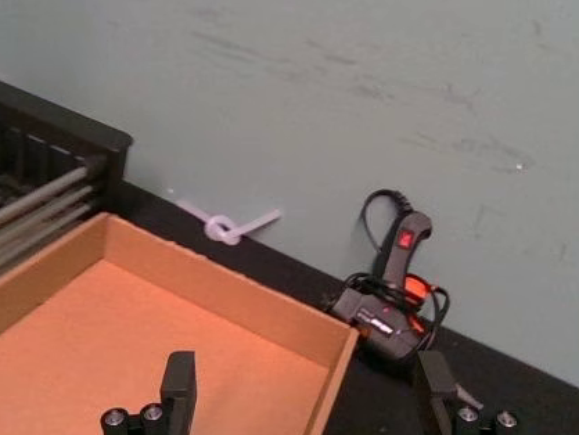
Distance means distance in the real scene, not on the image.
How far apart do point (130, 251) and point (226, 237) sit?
95 mm

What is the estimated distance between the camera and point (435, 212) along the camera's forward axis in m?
0.419

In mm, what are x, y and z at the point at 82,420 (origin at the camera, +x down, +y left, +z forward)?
(109, 112, 294)

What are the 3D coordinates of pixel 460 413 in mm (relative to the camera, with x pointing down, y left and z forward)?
(56, -48, 156)

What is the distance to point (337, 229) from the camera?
1.494 ft

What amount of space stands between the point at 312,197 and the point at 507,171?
0.152 m

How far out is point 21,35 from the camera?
0.503 meters

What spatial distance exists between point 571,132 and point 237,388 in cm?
27.5

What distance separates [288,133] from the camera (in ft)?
1.434

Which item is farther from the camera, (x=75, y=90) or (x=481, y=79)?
(x=75, y=90)

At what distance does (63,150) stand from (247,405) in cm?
23.5

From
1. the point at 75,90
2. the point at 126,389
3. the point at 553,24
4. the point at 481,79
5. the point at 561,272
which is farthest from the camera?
the point at 75,90

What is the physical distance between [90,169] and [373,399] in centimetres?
24.4

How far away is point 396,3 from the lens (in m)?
0.370

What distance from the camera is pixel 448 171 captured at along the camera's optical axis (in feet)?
1.321

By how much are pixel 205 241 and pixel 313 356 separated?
5.83 inches

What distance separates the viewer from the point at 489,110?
0.375m

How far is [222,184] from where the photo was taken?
48.1 centimetres

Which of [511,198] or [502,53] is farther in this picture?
[511,198]

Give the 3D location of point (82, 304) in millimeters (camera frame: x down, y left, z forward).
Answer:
(58, 139, 367)

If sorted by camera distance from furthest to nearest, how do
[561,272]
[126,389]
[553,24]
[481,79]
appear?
[561,272] → [481,79] → [553,24] → [126,389]

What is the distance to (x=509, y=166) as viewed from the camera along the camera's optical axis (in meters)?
0.385

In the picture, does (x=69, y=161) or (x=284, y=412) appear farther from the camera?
(x=69, y=161)
